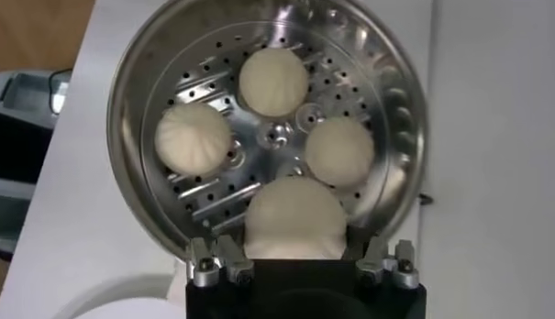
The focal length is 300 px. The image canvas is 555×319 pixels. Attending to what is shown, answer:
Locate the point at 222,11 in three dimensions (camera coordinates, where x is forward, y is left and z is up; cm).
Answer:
(33.4, 6.1, 16.5)

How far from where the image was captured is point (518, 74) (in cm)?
56.4

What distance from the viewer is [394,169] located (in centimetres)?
30.8

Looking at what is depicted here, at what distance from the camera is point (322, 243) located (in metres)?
0.23

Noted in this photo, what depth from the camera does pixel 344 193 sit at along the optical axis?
33.3 cm

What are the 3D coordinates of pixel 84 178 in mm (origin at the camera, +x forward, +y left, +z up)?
(450, 288, -28)

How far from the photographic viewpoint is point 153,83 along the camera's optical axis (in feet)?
1.08

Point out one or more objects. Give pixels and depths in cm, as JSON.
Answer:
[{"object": "basket", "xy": [139, 91], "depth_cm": 30.2}]

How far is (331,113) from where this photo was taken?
351 mm

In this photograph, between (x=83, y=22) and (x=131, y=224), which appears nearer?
(x=131, y=224)

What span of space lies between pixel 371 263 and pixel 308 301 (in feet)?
0.14

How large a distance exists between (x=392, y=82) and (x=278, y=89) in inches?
4.62

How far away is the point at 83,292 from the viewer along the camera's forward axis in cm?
42.3

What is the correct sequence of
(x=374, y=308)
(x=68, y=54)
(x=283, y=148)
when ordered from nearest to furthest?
(x=374, y=308), (x=283, y=148), (x=68, y=54)

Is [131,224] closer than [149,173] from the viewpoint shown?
No

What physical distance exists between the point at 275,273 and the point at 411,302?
0.214 ft

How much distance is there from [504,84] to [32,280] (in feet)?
2.75

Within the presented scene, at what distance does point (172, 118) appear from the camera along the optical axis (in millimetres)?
294
